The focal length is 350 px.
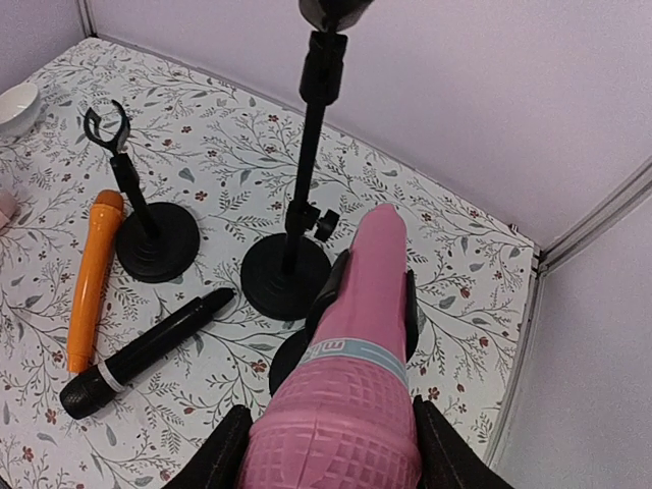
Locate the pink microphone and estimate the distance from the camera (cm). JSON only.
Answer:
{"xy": [359, 306], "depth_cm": 11.1}

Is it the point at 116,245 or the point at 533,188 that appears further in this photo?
the point at 533,188

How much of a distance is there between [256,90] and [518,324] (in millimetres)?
590

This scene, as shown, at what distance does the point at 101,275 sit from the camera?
35.1cm

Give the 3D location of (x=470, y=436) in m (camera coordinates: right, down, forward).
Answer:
(0.175, 0.238, 0.355)

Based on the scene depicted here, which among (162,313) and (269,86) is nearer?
(162,313)

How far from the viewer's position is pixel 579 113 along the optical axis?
0.352 meters

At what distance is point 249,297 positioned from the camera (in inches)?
15.31

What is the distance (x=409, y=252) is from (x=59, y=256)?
0.482 m

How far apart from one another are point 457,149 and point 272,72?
0.338 meters

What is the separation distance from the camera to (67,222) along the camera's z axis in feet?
1.299

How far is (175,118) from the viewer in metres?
0.522

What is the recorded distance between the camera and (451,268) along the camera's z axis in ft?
1.542

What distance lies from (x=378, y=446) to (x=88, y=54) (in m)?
0.906

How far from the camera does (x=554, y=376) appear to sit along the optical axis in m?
0.375

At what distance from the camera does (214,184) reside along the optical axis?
0.469 m

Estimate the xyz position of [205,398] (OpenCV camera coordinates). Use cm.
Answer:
(-13.1, 16.8, 33.2)

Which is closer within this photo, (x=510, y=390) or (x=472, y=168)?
(x=510, y=390)
